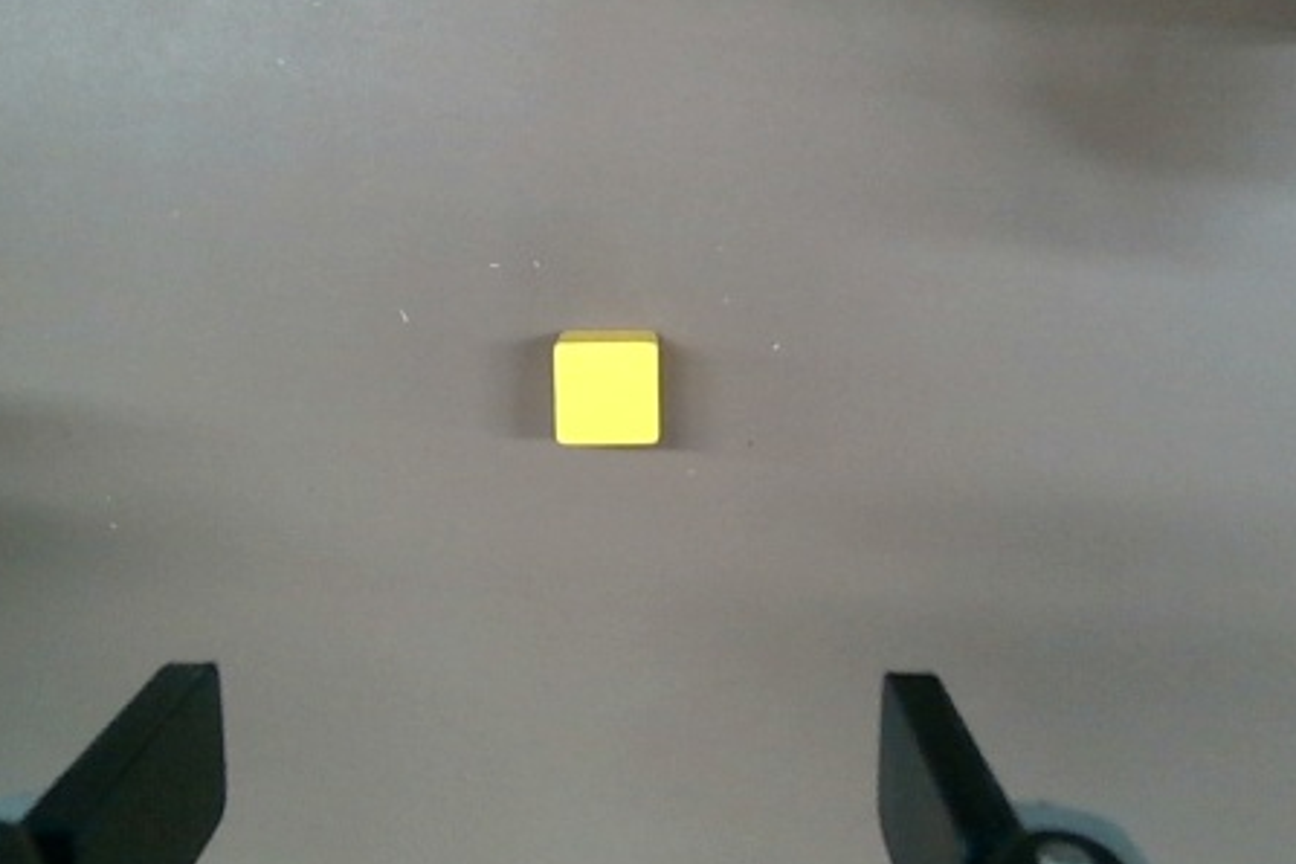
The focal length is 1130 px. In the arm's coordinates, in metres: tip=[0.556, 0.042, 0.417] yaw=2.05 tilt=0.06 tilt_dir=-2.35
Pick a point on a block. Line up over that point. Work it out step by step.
Block: pixel (610, 389)
Going straight down, the gripper lands at: (621, 369)
Offset right in the picture ≈ -0.005 m
Offset up in the picture ≈ -0.010 m
Picture right, in the arm's axes = (cos(yaw), sin(yaw)) = (cos(2.05), sin(2.05)) = (-0.461, 0.887)
Picture up, in the arm's axes = (-sin(yaw), cos(yaw)) = (-0.887, -0.461)
Move = offset right · picture right + offset up · picture up = -0.005 · (-0.461, 0.887) + (-0.010) · (-0.887, -0.461) = (0.011, 0.000) m
New position = tip + move = (0.556, 0.042) + (0.011, 0.000) = (0.567, 0.042) m
Length of the move = √(0.011² + 0.000²) = 0.011 m
Lined up before moving (within 0.02 m)? 0.011 < 0.02, so yes
